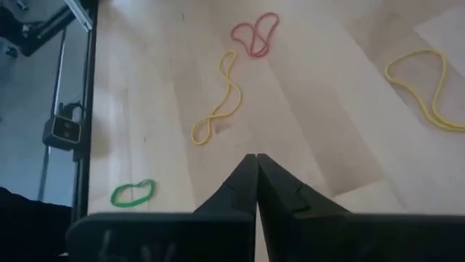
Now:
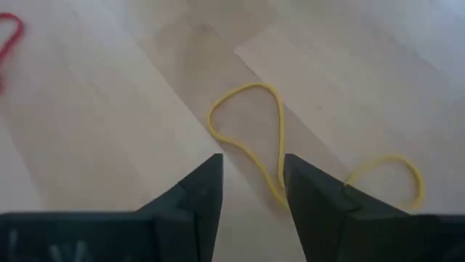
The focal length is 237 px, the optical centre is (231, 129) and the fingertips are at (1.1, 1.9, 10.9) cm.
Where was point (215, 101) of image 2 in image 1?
[393, 60]
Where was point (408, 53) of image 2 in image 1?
out of view
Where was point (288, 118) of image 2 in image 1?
[449, 72]
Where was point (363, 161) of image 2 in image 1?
out of view
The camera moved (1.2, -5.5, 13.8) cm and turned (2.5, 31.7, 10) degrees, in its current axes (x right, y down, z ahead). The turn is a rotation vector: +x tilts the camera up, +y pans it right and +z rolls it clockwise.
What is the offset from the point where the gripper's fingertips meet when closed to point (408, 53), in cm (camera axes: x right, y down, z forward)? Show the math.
Match in image 1: out of view, so can't triangulate
Estimated depth: about 15.6 cm
Right of the camera: about 11.8 cm
Down from the camera: about -5.1 cm
From the fingertips = (right, down, depth) - fingertips = (11.8, -5.1, 15.6) - (1.1, 1.9, 10.9) = (10.7, -7.0, 4.7) cm
Would closing now pinch that exact spot? no
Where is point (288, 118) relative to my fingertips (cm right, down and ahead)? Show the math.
Match in image 1: (449, 72)
Lens distortion: small
Corrected for the turn = (449, 72) rotated by (-2.5, -31.7, -10) degrees = (268, 78)
Shift in y = 78 - 118 = -40 px
Pixels from centre = 78 - 129 = -51 px
Depth = (focal length * move down - pixels from centre * move ahead) / shift = (237 * (-5.5) - (-51) * 13.8) / (-40) = (-1303.5 - (-703.8)) / (-40) = -599.7 / (-40) = 15.0 cm
Right of the camera = (x - centre x) * depth / focal length = (288 - 231) * 15.0 / 237 = 3.6 cm
Down from the camera = (y - centre y) * depth / focal length = (118 - 129) * 15.0 / 237 = -0.7 cm
From the fingertips = (right, down, depth) - fingertips = (3.6, -0.7, 15.0) - (1.1, 1.9, 10.9) = (2.5, -2.6, 4.1) cm
Would closing now pinch that exact spot? no
